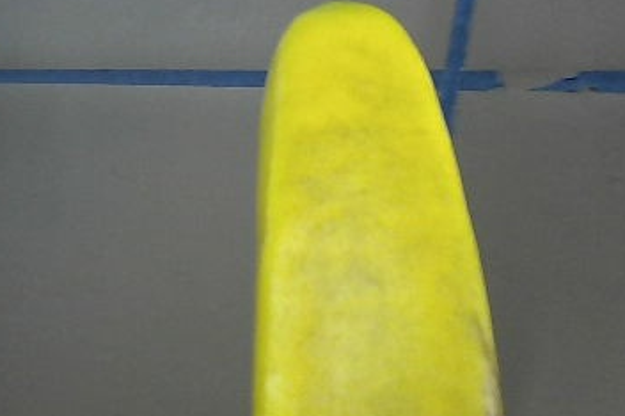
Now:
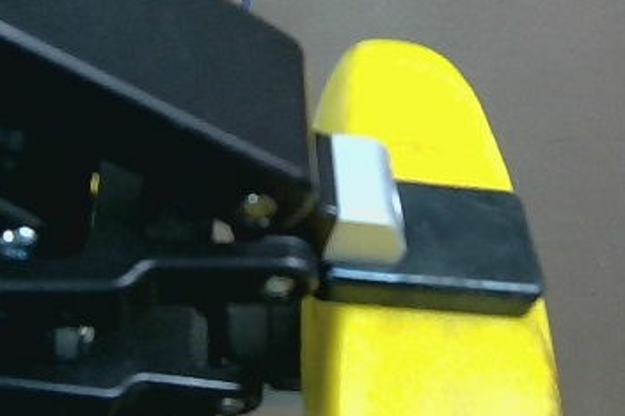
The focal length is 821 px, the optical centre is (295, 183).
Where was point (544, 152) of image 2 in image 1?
[167, 279]
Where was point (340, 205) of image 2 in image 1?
out of view
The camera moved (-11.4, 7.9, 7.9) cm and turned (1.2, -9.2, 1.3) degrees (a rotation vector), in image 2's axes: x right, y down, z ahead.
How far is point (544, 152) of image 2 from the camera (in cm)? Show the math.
Same point in image 1: (167, 279)
Lens distortion: small
With the camera's turn undone = (167, 279) rotated by (-1.2, 9.2, -1.3) degrees = (302, 297)
Disparity in x = 302 - 544 = -242 px
Pixels from centre = 302 - 295 = 7 px
Depth = (focal length · move right - pixels from centre · move ahead) / disparity = (821 · (-11.4) - 7 · 7.9) / (-242) = (-9359.4 - 55.3) / (-242) = -9414.7 / (-242) = 38.9 cm
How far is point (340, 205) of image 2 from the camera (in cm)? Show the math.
Same point in image 1: out of view, so can't triangulate
Estimated depth ≈ 12.1 cm
